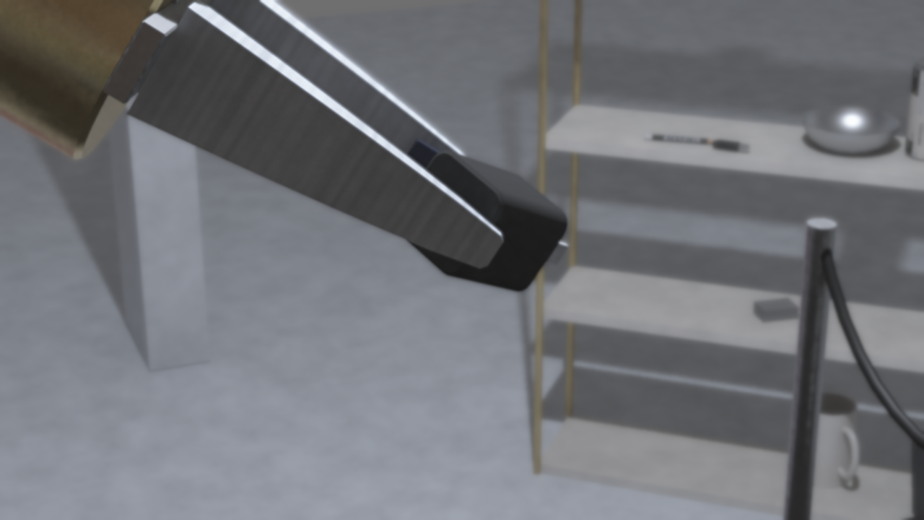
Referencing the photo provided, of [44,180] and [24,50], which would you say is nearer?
[24,50]

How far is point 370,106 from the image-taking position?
1.468 feet

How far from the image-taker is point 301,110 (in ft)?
1.252

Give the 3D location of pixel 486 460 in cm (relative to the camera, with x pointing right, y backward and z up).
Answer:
(3.6, -239.3, -29.4)

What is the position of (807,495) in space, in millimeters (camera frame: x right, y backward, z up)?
(172, -810, -117)

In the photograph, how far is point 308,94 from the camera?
381 mm

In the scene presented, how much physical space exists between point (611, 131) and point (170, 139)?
741mm

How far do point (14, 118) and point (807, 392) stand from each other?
1.598 feet

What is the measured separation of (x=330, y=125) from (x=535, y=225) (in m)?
0.064

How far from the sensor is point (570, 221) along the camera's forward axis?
2368 millimetres

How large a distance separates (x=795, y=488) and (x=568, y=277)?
1.551 metres

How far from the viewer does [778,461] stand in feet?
7.726

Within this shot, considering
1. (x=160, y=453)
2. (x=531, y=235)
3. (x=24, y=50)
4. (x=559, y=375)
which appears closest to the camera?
(x=24, y=50)

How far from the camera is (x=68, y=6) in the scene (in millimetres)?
372

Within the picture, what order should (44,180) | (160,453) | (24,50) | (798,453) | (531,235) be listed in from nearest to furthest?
(24,50), (531,235), (798,453), (160,453), (44,180)

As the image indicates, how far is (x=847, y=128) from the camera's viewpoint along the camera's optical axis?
215.4 centimetres

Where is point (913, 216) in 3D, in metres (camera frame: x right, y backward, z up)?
(0.918, -3.315, 0.089)

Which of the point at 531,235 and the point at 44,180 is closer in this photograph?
the point at 531,235

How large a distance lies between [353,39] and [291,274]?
1.724 metres

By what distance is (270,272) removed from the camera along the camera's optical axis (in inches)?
120.31

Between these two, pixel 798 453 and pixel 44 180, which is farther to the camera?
pixel 44 180

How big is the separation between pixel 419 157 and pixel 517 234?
0.162 feet

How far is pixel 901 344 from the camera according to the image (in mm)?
2145
